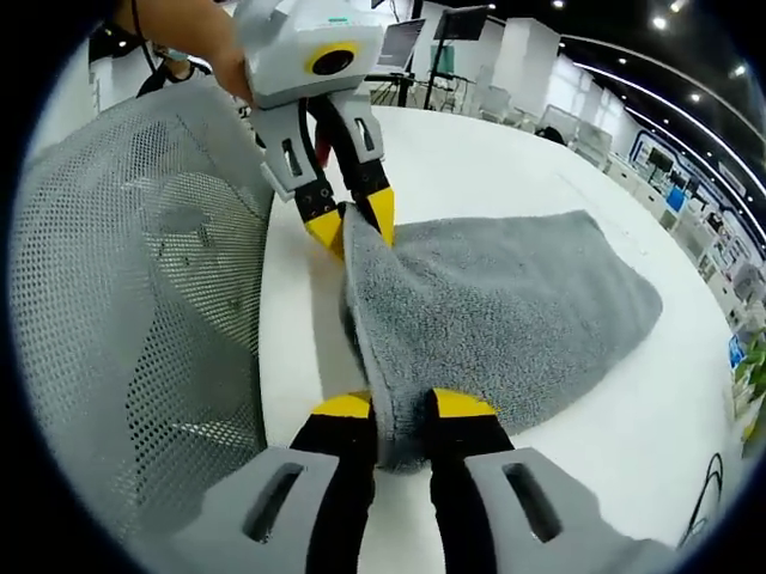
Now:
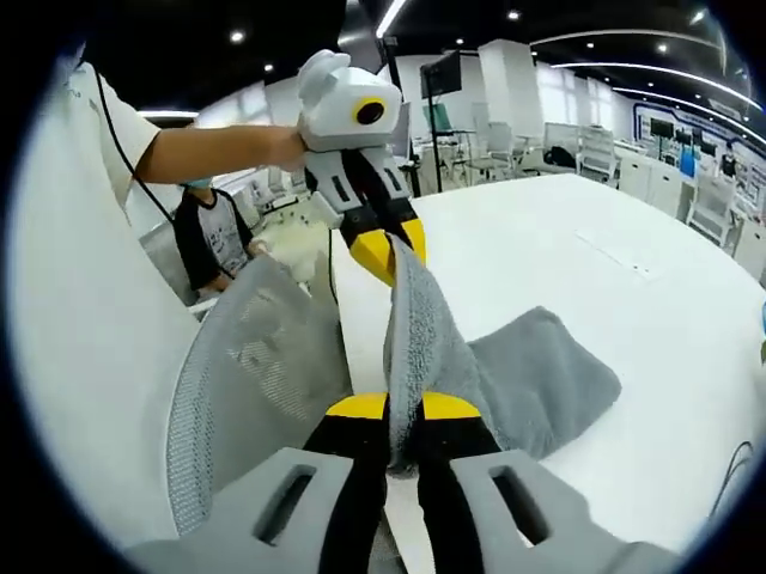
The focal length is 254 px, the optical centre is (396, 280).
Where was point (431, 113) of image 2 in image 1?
[438, 52]
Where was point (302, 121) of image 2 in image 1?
moved
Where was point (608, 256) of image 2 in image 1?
[602, 212]
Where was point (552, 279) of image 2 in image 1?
[547, 201]
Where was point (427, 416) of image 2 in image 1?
on the gripper
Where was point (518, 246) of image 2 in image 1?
[510, 165]
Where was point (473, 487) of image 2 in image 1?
on the gripper
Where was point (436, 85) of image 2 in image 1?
[453, 30]
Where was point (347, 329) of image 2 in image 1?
hidden
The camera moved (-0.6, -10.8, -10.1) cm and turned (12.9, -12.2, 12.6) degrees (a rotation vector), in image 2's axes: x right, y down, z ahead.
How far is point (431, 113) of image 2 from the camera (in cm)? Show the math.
In image 1: (438, 52)
Lens distortion: too large to triangulate
Depth by eye ≈ 168.2 cm
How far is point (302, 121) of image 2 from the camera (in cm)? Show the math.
In image 1: it moved, so can't triangulate
Depth by eye ≈ 17.2 cm
